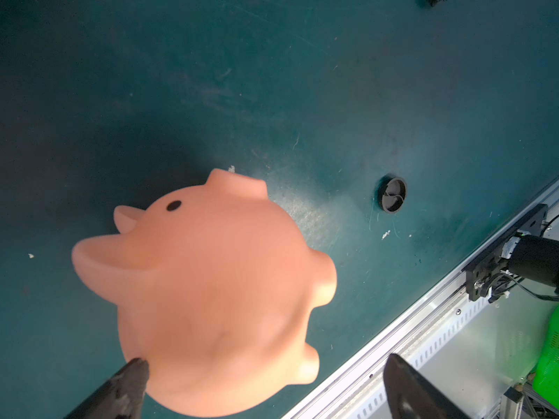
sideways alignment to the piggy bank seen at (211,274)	0.02 meters to the left
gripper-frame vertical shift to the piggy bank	0.03 meters up
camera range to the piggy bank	0.09 meters
